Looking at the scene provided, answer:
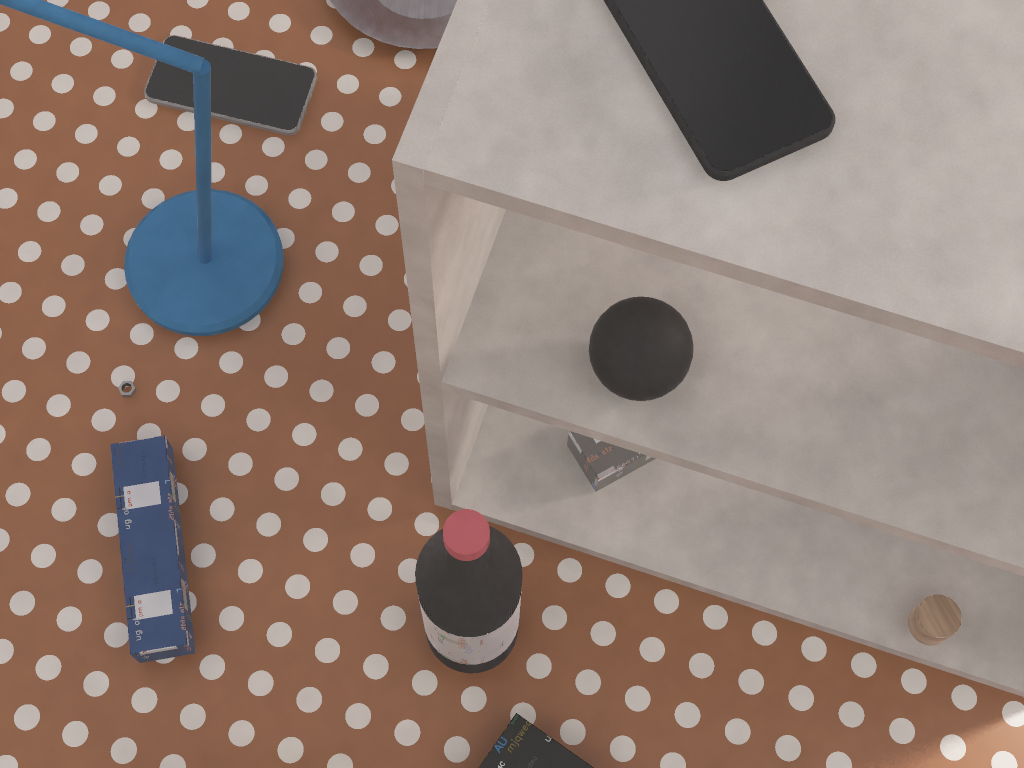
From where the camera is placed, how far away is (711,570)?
1.280m

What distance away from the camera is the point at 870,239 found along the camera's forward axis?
739mm

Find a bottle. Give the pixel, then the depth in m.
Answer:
[469, 593], 1.061 m

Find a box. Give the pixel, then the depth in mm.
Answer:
(152, 550), 1258 mm

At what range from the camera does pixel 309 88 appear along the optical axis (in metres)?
1.441

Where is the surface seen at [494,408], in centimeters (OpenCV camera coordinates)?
(-1.5, 2.1, 132.7)

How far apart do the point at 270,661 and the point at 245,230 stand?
380 mm

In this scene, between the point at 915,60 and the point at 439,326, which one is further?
the point at 439,326

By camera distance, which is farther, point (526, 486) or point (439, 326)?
point (526, 486)

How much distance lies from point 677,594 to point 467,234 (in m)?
0.467

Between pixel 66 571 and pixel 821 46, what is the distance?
31.51 inches

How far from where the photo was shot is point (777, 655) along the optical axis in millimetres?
1272

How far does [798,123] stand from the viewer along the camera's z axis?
0.751 meters

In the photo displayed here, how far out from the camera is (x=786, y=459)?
1.007 metres

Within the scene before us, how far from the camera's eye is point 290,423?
1.336m

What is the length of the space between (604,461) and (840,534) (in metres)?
0.207

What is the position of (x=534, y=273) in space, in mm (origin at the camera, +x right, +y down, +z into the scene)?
(15, -74, 1051)

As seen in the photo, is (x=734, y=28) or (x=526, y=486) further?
(x=526, y=486)

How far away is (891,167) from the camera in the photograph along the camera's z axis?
752mm
